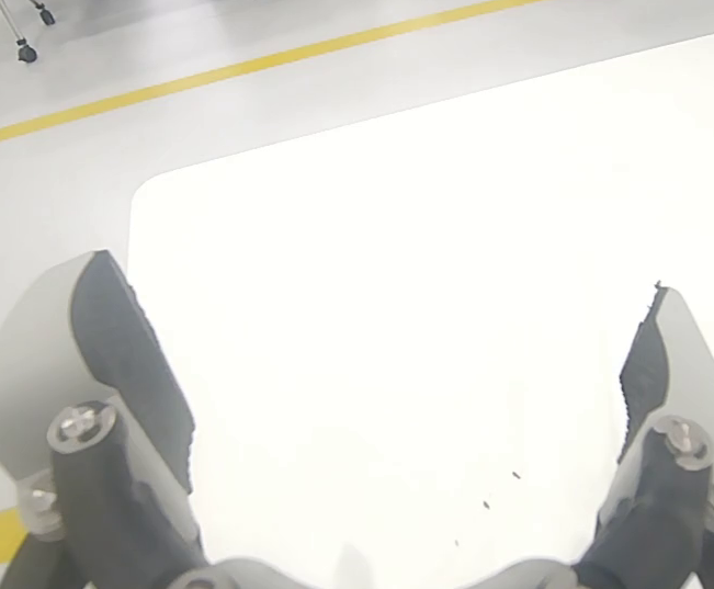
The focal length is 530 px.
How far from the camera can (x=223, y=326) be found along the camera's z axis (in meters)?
0.40

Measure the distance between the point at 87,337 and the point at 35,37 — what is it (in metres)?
3.17

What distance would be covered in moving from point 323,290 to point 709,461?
1.086ft

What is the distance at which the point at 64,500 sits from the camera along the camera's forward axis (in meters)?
0.08

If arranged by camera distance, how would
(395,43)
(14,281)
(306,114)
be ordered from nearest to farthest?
(14,281)
(306,114)
(395,43)

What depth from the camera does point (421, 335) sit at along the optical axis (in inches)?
14.10

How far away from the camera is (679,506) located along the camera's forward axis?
0.07 m

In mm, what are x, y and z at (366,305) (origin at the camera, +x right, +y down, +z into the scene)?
(7, 8, 380)

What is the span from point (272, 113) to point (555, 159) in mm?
1527

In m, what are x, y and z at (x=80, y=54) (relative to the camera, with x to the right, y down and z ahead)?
(-1.241, -1.074, 2.344)

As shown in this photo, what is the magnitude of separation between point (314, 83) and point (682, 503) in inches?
77.66

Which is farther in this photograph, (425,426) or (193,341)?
(193,341)

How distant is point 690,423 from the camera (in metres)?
0.08

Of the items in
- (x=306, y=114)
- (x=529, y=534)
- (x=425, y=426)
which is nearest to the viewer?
(x=529, y=534)

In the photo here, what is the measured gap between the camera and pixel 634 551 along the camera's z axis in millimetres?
67

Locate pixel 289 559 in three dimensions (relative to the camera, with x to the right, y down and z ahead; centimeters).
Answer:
(-3.7, 14.6, 29.6)

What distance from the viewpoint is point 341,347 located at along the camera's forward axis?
36.6cm

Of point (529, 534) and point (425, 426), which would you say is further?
point (425, 426)

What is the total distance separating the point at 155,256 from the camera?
0.45m

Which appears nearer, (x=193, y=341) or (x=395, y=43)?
(x=193, y=341)

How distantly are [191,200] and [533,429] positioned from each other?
0.35 m

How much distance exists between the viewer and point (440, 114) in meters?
0.49

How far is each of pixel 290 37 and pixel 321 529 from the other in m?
2.19
